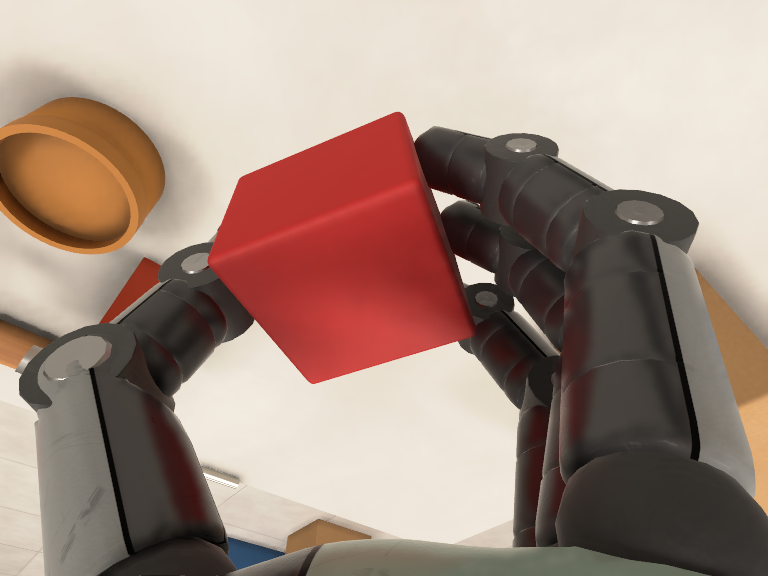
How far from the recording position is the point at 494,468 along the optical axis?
75.4 cm

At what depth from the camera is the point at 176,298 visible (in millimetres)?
101

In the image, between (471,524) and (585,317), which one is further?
(471,524)

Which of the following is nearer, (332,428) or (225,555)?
(225,555)

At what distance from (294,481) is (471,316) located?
761 mm

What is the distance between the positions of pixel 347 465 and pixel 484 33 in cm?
65.1

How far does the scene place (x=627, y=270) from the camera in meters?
0.06

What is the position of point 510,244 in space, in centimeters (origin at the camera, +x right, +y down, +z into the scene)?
(3.2, -1.1, 11.1)

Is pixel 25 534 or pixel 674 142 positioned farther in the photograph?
pixel 25 534

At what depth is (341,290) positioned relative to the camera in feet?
0.34

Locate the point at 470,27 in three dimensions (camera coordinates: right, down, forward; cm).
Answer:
(6.4, -19.3, 33.0)

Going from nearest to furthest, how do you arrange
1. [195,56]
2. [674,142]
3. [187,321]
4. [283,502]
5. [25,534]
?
[187,321] < [195,56] < [674,142] < [283,502] < [25,534]

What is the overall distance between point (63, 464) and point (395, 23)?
34.5cm

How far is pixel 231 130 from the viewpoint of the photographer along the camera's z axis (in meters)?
0.38

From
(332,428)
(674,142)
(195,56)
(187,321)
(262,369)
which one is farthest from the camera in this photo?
(332,428)

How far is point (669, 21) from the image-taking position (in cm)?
32.8

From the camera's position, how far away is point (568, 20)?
32.7 cm

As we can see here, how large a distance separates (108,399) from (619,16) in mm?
397

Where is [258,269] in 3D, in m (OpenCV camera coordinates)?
(-0.028, -0.004, 0.098)

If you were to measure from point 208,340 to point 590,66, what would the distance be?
367 millimetres

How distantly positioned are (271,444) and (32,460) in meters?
2.28

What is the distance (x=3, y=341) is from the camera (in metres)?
0.49

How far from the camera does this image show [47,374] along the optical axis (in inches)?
3.27
